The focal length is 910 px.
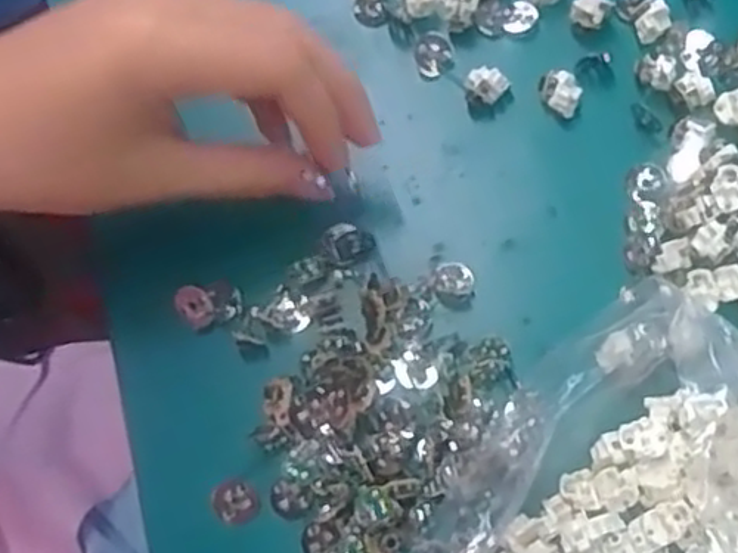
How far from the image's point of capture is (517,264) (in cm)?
33.5

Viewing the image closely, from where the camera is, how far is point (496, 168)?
0.35 meters

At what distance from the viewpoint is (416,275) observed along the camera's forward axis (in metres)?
0.34

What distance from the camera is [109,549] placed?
43.4 centimetres

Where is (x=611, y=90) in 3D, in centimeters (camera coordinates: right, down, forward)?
(9.7, -7.5, 35.5)

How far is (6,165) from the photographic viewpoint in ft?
0.94

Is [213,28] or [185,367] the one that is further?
[185,367]

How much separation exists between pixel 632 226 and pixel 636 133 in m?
0.04

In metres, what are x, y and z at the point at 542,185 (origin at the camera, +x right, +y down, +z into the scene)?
(0.067, -0.035, 0.344)

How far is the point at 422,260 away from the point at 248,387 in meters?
0.08

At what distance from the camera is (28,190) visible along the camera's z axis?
0.964ft

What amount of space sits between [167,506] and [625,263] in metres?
0.18

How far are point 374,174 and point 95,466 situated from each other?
20.8 centimetres

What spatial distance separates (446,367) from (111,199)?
121 mm

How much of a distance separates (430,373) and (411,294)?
0.098 ft

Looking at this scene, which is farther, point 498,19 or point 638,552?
point 498,19

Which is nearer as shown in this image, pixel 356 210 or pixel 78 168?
pixel 78 168

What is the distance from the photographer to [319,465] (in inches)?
12.23

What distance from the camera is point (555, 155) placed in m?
0.35

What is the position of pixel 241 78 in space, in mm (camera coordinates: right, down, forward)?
(-36, -58, 276)

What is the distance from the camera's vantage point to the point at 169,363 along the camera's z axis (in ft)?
1.12
